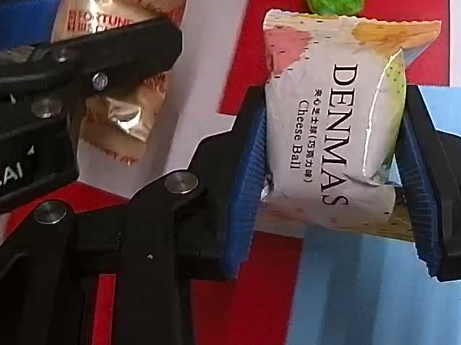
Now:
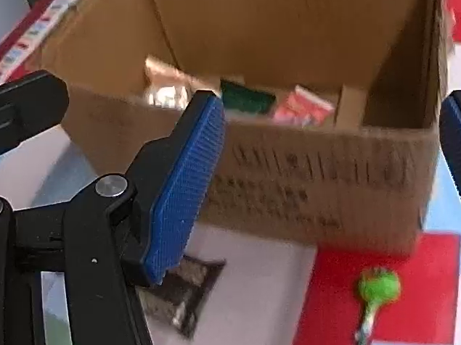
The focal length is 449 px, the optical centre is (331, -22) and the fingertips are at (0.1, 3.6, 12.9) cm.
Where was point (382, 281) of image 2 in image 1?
out of view
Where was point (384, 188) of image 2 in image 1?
out of view
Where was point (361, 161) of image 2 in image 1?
out of view
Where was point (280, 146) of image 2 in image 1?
out of view
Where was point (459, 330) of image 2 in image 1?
[454, 65]
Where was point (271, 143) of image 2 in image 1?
out of view
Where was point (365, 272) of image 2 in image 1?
out of view
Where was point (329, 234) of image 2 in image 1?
out of view
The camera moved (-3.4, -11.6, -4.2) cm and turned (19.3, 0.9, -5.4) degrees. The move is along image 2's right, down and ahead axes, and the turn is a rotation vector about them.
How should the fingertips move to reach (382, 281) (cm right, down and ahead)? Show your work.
Same point in image 1: out of view, so can't triangulate
Depth by eye ~ 21.8 cm
Right of the camera ~ 3.0 cm
Down from the camera ~ 17.8 cm
From the fingertips = (right, down, depth) - fingertips = (3.0, 17.8, 21.8) - (0.1, 3.6, 12.9) = (2.9, 14.2, 8.9) cm
Between the fingers? no
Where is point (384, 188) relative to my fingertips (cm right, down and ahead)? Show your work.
Same point in image 1: out of view, so can't triangulate
Depth by eye ~ 19.0 cm
Right of the camera ~ 2.4 cm
Down from the camera ~ 9.7 cm
From the fingertips = (right, down, depth) - fingertips = (2.4, 9.7, 19.0) - (0.1, 3.6, 12.9) = (2.3, 6.1, 6.1) cm
Between the fingers? no
